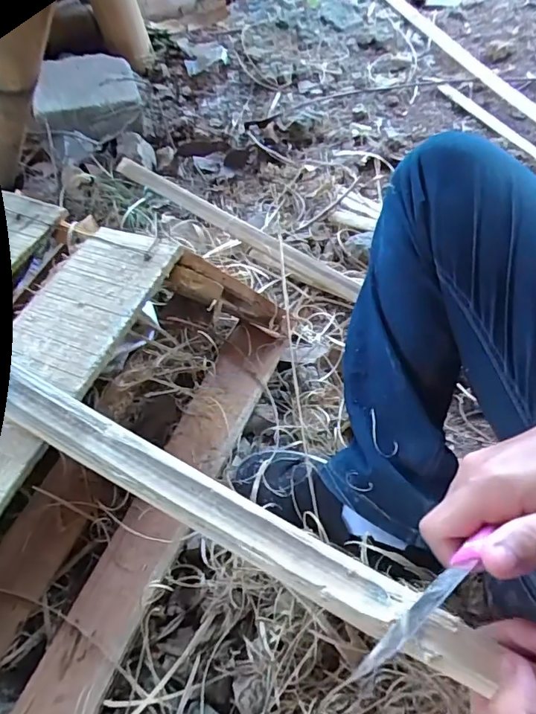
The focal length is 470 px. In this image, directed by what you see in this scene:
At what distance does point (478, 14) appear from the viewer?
1.168m

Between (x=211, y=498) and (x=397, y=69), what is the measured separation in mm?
1150

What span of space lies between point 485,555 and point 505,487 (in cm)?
3.6

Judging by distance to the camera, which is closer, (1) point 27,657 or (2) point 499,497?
(2) point 499,497

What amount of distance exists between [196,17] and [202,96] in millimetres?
303

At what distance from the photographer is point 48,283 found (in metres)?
0.323

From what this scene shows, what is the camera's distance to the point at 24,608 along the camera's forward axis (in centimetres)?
49.5

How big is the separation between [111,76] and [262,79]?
324 mm

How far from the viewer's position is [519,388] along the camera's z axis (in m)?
0.417

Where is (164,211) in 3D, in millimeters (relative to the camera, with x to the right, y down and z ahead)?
(-187, -263, 843)

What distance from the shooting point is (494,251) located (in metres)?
0.436

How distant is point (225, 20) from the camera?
1.165 meters

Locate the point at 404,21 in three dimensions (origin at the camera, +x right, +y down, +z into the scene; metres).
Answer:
(0.343, -0.845, 1.174)

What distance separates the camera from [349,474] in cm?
48.5

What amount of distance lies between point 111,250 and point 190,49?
1.049 m

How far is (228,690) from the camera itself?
0.487m

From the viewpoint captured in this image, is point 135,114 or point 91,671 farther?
point 135,114

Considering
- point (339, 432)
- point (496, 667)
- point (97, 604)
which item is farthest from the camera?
point (339, 432)

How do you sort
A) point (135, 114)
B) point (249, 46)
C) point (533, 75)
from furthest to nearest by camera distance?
point (249, 46)
point (533, 75)
point (135, 114)

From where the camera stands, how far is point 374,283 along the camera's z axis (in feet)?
1.651

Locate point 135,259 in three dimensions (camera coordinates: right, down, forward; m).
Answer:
(-0.091, -0.068, 0.323)

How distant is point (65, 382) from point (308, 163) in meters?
0.767

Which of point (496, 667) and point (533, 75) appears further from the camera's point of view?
point (533, 75)
